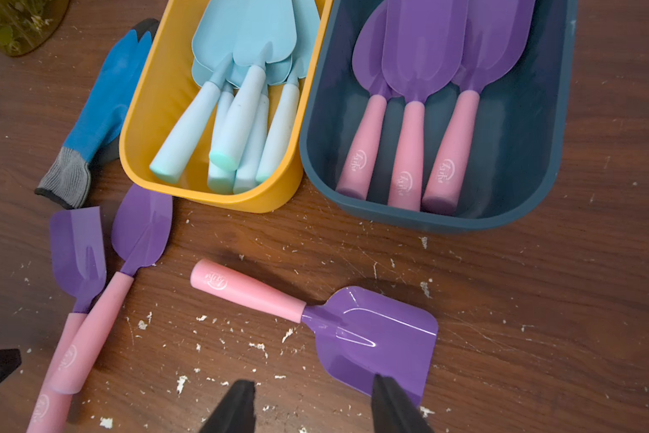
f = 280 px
Q1. Lateral shift needed to align the end effector with the yellow plastic tub located at (166, 92), in cm?
A1. 14.0 to the left

Q2. The dark teal plastic tub located at (513, 167) — how much sideways and how much up or down to line up, in cm?
A2. 16.3 to the right and 3.3 up

Q3. Would moving the gripper 40 centimetres in its pointing direction leave it still before the yellow plastic tub located at (166, 92)?
A3. nope

Q4. What is the remaining forward travel for the fingers to reach the dark teal plastic tub located at (513, 167), in cm? Number only.
A4. 16.0

Q5. Based on the wrist camera, what up or down move of the end effector aligns it with the yellow plastic tub located at (166, 92), in cm?
A5. 8.1 up

